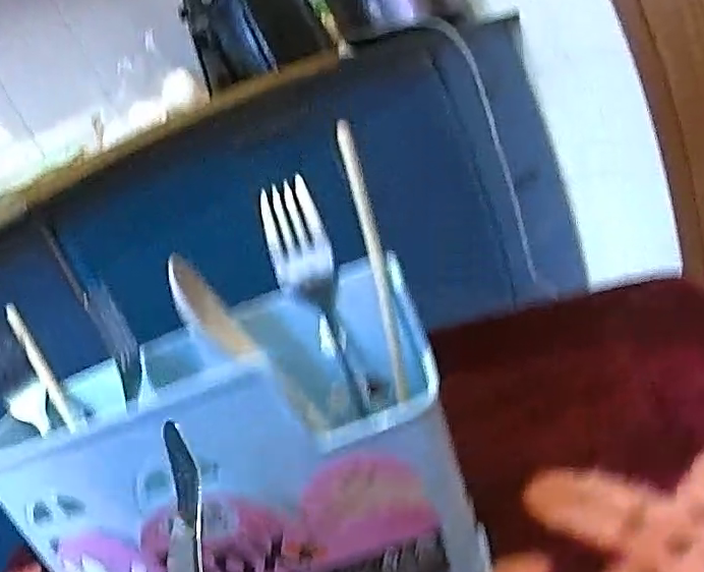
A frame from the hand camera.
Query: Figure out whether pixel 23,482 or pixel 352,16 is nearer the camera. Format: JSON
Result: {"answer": "pixel 23,482"}
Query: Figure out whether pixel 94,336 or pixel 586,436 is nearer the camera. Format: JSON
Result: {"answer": "pixel 586,436"}
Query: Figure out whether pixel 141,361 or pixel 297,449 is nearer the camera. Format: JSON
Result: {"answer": "pixel 297,449"}
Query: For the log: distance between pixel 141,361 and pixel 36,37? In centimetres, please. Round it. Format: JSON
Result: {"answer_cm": 121}
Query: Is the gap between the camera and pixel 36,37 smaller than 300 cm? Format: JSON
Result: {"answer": true}
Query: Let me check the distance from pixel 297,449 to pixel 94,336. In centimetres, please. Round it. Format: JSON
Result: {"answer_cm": 58}
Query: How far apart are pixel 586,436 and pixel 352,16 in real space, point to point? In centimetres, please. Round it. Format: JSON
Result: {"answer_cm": 131}
